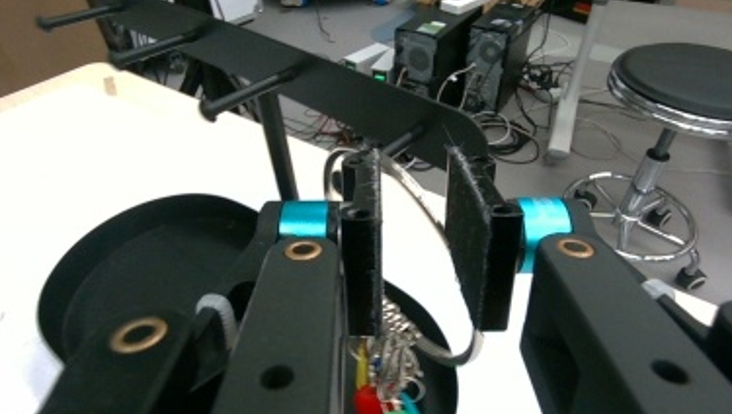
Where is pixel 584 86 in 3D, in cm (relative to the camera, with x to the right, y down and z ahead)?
(95.9, -52.7, 182.2)

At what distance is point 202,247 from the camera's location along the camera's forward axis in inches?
13.80

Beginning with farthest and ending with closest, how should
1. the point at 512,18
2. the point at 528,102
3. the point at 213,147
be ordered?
the point at 528,102, the point at 512,18, the point at 213,147

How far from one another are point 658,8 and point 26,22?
2.158 m

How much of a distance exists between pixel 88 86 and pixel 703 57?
3.623 ft

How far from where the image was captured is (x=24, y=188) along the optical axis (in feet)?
1.370

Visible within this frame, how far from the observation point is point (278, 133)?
230 mm

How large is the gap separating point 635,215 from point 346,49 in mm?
1595

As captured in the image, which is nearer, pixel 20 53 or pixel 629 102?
pixel 629 102

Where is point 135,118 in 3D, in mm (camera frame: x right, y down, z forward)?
(-272, -105, 508)

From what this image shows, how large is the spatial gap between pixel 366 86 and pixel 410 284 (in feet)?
0.644

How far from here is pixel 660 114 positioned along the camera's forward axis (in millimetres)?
753

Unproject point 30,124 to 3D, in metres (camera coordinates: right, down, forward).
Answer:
(-0.391, -0.097, 0.505)

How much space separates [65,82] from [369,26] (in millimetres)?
2025

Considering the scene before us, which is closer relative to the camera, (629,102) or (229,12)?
(629,102)

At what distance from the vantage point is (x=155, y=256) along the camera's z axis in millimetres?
345

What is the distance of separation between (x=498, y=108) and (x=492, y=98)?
0.184ft

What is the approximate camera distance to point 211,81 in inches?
53.83

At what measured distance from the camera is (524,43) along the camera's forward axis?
1646 millimetres

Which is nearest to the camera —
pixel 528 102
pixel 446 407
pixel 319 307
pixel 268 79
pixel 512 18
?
pixel 319 307

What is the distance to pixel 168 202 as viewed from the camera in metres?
0.353

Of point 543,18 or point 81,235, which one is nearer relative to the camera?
point 81,235

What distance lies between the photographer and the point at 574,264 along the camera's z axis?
2.65 inches
